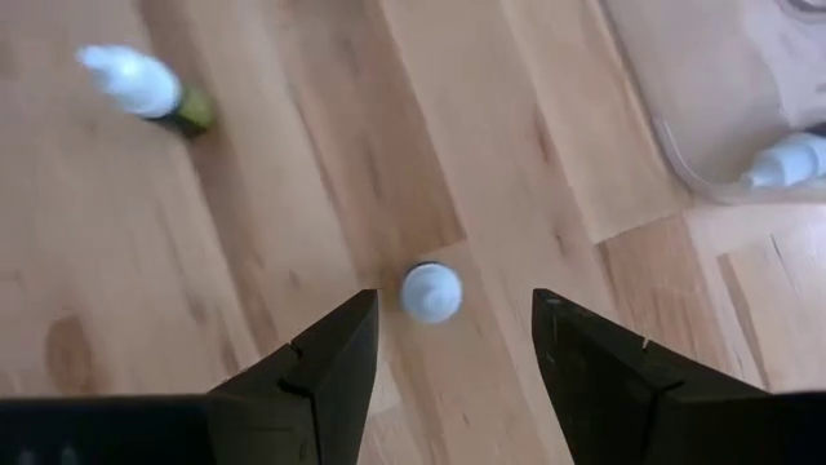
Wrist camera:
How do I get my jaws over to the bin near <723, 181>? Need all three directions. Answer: 0.109 m to the right, 0.018 m up and 0.062 m forward
